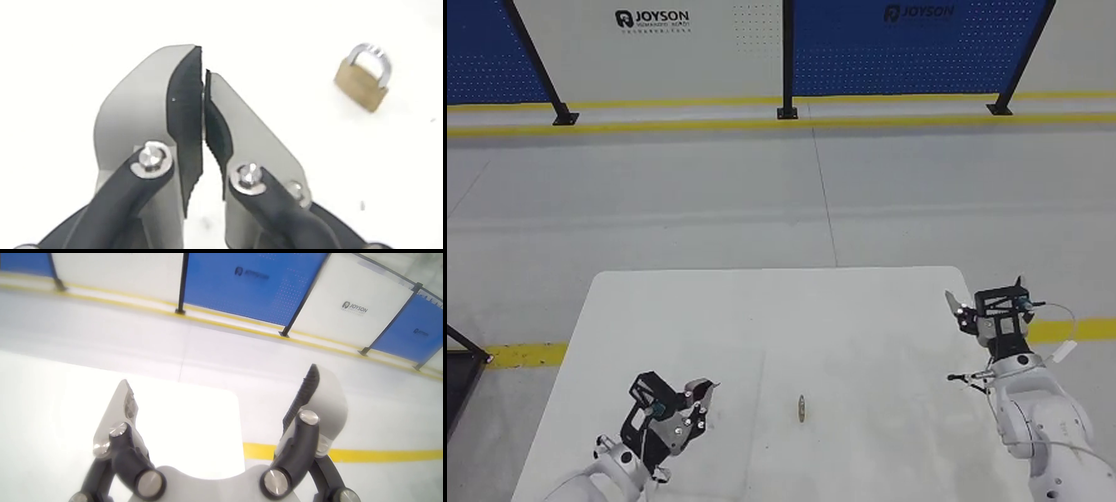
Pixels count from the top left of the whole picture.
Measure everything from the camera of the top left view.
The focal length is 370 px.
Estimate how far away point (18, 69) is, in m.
0.365
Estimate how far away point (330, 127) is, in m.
0.317
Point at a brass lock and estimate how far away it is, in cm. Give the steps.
Pixel: (364, 78)
Opposite edges: (344, 58), (388, 90)
Apparent span = √((388 - 344)² + (90 - 58)²) = 54 px
True span ≈ 4.3 cm
Distance = focal length × true span / apparent span = 370 × 4.3 / 54 = 29.5 cm
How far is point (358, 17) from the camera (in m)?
0.389
